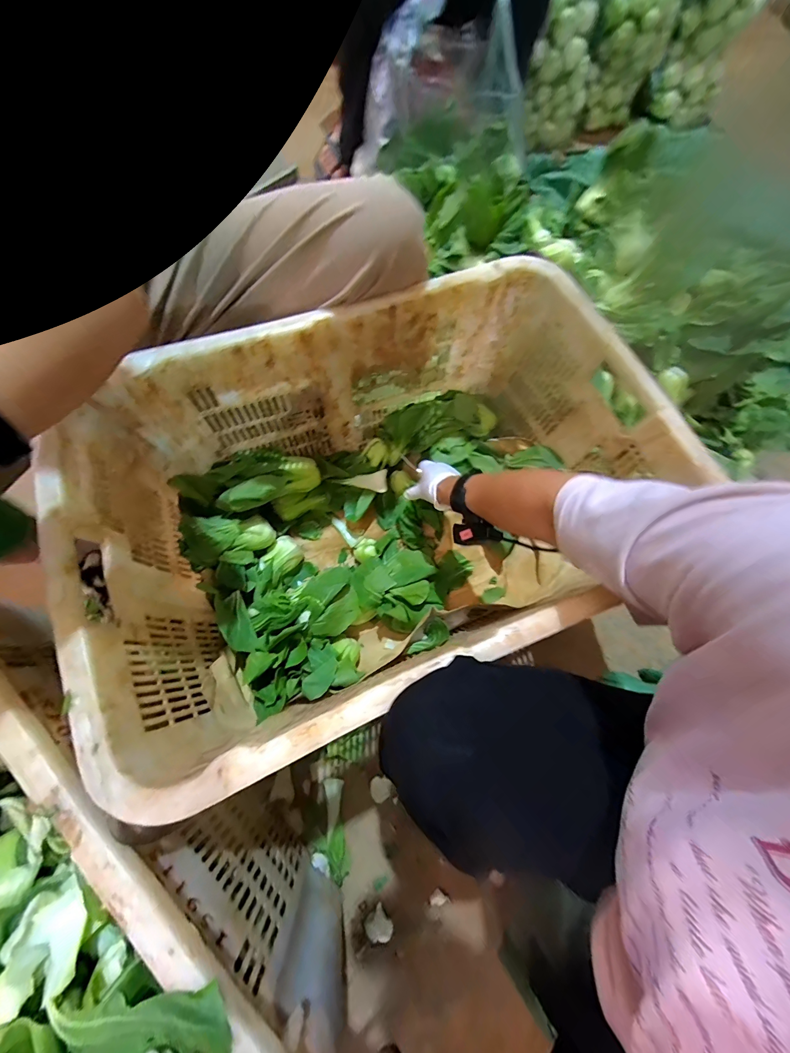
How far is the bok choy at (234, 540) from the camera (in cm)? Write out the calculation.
Opposite edges: (180, 543), (275, 542)
Real span ~ 16.1 cm
Span in the image = sqrt((275 - 180)**2 + (543 - 542)**2) = 95 px
Focal length ~ 360 px
Distance from the camera = focal length * real span / span in the image = 360 * 16.1 / 95 = 61.0 cm
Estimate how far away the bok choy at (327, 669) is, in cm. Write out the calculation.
Opposite edges: (313, 643), (313, 701)
Real span ~ 9.0 cm
Span in the image = 701 - 643 = 58 px
Distance from the camera = focal length * real span / span in the image = 360 * 9.0 / 58 = 55.9 cm
